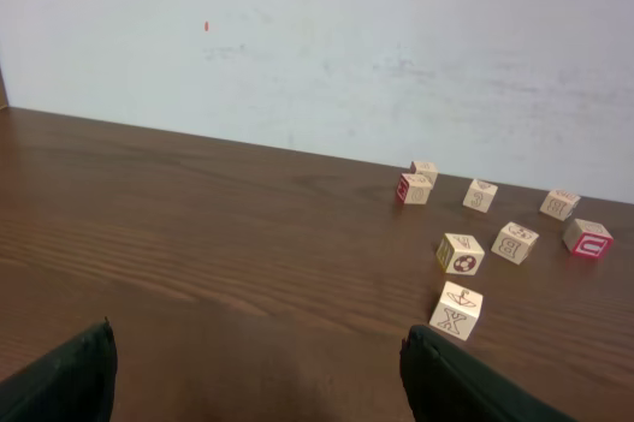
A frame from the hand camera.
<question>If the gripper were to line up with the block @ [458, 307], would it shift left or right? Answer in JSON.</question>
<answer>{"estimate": "right"}</answer>
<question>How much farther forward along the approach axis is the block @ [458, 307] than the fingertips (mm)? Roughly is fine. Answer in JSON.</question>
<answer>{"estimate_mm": 170}</answer>
